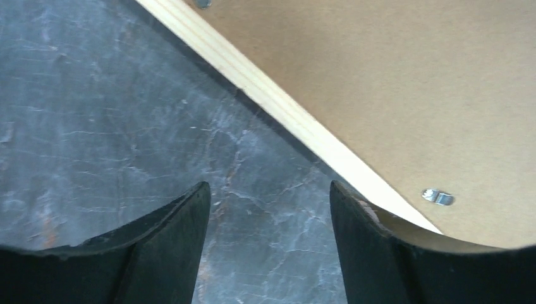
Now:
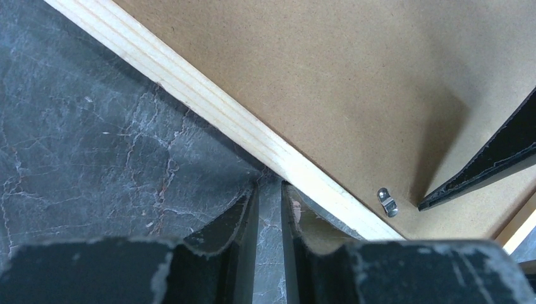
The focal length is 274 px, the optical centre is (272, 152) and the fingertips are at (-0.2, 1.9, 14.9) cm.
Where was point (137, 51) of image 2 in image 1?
[229, 65]
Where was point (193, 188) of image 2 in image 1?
[254, 177]
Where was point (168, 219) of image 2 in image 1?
[231, 200]
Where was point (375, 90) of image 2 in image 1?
[423, 98]
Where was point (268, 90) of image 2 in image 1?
[327, 97]
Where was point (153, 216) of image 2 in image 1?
[221, 196]
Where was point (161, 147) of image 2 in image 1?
[232, 142]
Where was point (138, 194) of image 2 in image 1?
[211, 178]
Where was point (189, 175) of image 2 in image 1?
[251, 166]
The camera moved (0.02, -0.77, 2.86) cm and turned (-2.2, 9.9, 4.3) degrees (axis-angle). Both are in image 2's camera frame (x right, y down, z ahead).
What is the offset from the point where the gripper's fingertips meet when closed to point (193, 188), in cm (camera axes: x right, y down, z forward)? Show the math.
In image 1: (254, 177)
Lens distortion: small
Without the rotation = (254, 177) rotated by (2.2, -9.9, -4.3) degrees = (207, 170)
Parallax in y = 170 - 188 = -18 px
Pixels from centre = 170 - 152 = 18 px
Depth = (focal length · move down - pixels from centre · move ahead) / parallax = (274 · (-0.77) - 18 · 2.86) / (-18) = (-210.98 - 51.48) / (-18) = -262.46 / (-18) = 14.6 cm
Right of the camera = (x - centre x) · depth / focal length = (193 - 272) · 14.6 / 274 = -4.2 cm
Down from the camera = (y - centre y) · depth / focal length = (188 - 152) · 14.6 / 274 = 1.9 cm
Offset = (right, down, depth) - fingertips = (-4.2, 1.9, 14.6) - (-0.2, 1.9, 14.9) = (-4.0, 0.0, -0.3) cm
Between the fingers? maybe
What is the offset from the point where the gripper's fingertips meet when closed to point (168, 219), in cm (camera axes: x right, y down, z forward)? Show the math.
In image 1: (231, 200)
Lens distortion: small
Without the rotation = (231, 200) rotated by (2.2, -9.9, -4.3) degrees = (185, 196)
Parallax in y = 196 - 219 = -23 px
Pixels from centre = 196 - 152 = 44 px
Depth = (focal length · move down - pixels from centre · move ahead) / parallax = (274 · (-0.77) - 44 · 2.86) / (-23) = (-210.98 - 125.84) / (-23) = -336.82 / (-23) = 14.6 cm
Right of the camera = (x - centre x) · depth / focal length = (168 - 272) · 14.6 / 274 = -5.5 cm
Down from the camera = (y - centre y) · depth / focal length = (219 - 152) · 14.6 / 274 = 3.6 cm
Offset = (right, down, depth) - fingertips = (-5.5, 3.6, 14.6) - (-0.2, 1.9, 14.9) = (-5.3, 1.7, -0.3) cm
Between the fingers? no
